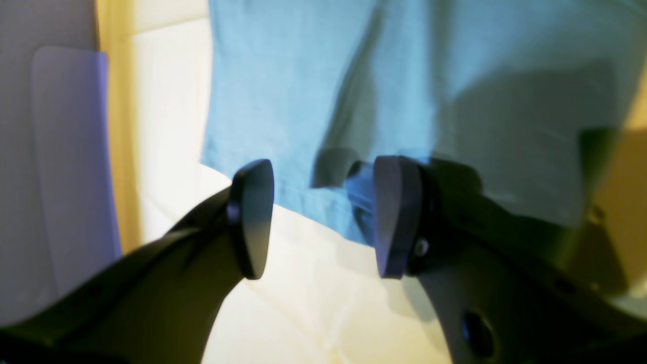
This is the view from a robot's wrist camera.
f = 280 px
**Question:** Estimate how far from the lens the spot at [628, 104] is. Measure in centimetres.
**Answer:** about 8.7 centimeters

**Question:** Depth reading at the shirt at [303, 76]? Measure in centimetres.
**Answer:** about 17.0 centimeters

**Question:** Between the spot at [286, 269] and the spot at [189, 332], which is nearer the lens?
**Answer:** the spot at [189, 332]

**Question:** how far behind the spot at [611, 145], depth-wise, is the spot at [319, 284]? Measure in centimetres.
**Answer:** about 9.6 centimeters

